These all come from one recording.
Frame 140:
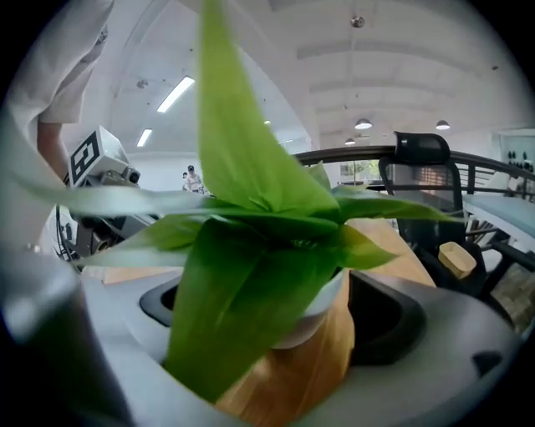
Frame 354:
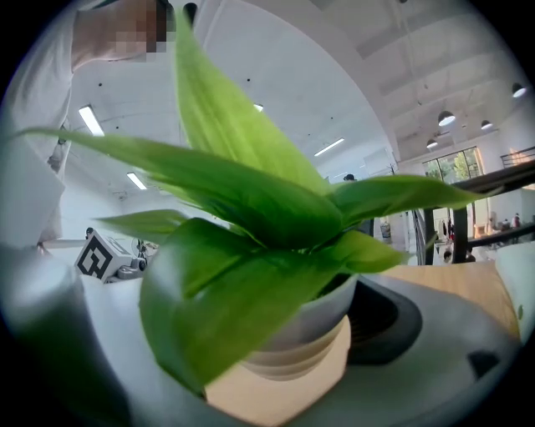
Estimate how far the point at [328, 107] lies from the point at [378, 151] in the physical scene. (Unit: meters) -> around 2.3 m
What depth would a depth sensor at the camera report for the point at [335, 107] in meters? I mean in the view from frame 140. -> around 3.5 m
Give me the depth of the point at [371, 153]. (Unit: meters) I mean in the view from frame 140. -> around 0.5 m
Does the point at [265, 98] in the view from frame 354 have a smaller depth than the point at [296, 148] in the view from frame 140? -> yes
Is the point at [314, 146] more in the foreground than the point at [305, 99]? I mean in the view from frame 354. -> no
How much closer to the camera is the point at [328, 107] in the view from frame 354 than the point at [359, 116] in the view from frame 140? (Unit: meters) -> 0.9 m
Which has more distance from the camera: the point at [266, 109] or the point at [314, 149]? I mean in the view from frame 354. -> the point at [314, 149]
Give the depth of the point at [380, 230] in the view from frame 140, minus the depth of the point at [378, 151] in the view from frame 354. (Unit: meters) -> -3.1 m
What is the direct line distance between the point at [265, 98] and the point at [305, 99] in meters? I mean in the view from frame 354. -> around 1.0 m
